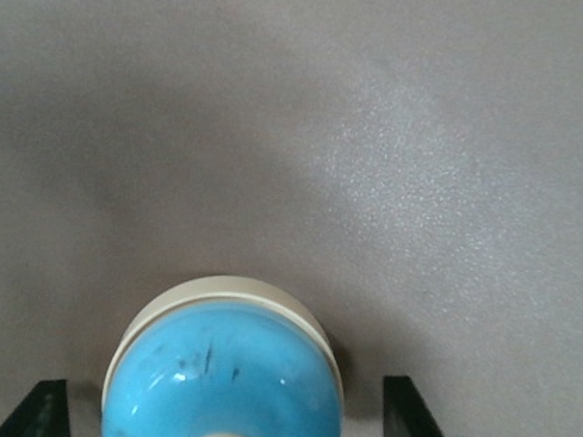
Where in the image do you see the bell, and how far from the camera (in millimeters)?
(223,415), 118 millimeters

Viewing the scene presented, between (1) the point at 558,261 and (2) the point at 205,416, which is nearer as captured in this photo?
(2) the point at 205,416

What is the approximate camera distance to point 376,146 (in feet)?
0.478

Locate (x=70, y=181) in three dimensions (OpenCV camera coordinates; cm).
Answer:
(-5.9, -1.0, 14.1)

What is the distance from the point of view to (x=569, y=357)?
160 millimetres

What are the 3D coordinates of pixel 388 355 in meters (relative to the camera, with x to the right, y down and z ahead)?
(0.027, 0.038, 0.156)

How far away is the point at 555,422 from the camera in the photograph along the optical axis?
6.40 inches

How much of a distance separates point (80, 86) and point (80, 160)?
2.0cm

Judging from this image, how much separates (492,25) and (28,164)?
0.128 meters

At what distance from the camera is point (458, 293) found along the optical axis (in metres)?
0.154

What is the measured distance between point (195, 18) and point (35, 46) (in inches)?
1.67

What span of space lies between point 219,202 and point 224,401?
2.03 inches

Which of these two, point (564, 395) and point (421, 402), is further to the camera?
point (564, 395)

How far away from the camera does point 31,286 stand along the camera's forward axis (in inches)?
5.71

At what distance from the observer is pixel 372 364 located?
15.6 centimetres

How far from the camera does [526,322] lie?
0.157 meters

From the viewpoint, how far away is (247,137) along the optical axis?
0.143m
